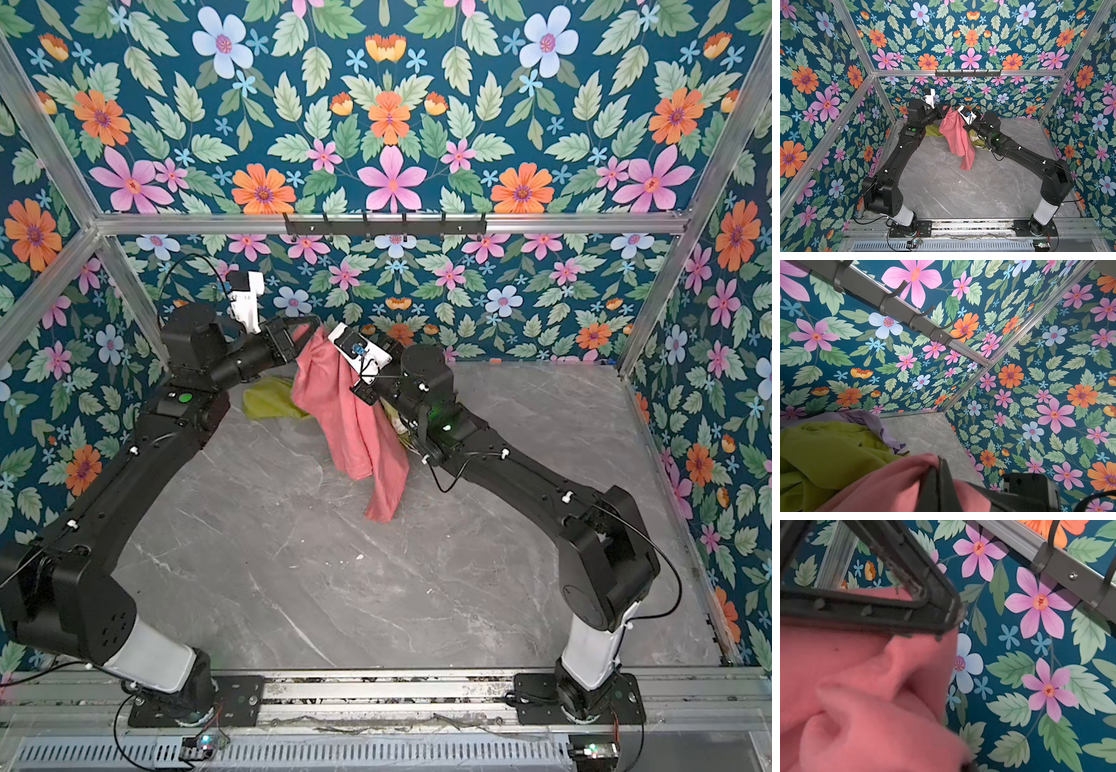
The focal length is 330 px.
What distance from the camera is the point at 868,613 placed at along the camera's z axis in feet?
0.348

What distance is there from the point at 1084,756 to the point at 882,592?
394 mm

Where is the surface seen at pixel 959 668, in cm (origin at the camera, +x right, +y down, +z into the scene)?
(2.1, 3.0, 53.4)

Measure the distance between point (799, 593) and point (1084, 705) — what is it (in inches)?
15.78

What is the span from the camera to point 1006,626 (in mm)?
474

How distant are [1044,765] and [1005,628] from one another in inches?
7.04

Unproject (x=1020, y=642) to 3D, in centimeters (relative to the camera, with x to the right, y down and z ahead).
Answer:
(10.4, -0.7, 46.4)

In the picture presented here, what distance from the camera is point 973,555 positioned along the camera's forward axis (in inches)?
19.39

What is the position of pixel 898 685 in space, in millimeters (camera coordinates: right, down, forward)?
(-16, 11, 110)

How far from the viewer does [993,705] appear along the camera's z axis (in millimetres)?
503

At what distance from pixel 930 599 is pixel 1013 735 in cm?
40.7

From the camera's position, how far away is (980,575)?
0.488 m

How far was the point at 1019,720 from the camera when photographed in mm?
479

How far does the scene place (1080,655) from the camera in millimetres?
415

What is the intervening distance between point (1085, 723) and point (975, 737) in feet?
0.558

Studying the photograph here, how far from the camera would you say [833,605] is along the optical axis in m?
0.101

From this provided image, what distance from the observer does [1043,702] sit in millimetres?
454
